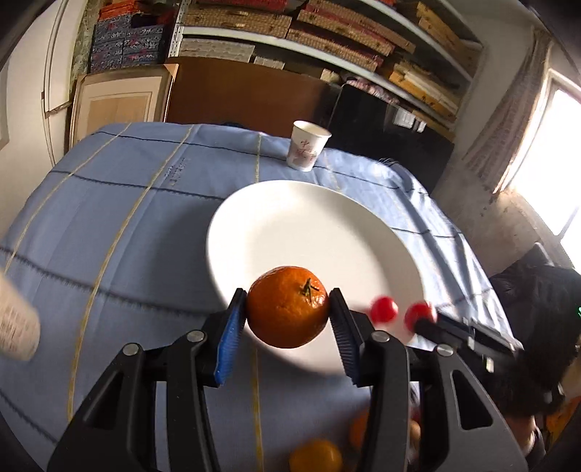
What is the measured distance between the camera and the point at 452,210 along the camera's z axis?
1.298 meters

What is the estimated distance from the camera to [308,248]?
10.64 inches

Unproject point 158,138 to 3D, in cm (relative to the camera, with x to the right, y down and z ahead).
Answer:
(-26.3, -20.6, 36.6)

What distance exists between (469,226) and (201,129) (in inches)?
64.50

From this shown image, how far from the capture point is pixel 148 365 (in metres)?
0.062

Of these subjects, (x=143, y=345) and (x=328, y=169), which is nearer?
(x=143, y=345)

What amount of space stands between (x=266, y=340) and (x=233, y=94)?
119.5 cm

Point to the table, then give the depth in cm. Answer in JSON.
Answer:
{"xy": [145, 225], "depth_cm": 22.1}

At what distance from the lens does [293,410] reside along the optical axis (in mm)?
141

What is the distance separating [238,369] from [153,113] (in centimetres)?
119.9

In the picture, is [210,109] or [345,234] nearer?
[345,234]

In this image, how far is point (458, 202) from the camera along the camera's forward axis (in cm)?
125.2

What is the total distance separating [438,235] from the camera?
1.401 ft

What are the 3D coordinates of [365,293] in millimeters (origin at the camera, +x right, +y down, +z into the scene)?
(92, 63, 246)

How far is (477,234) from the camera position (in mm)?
1104

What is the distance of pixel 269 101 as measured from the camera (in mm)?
1013

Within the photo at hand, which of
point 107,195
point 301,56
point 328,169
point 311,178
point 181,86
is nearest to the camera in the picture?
point 107,195

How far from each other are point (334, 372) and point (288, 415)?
54mm
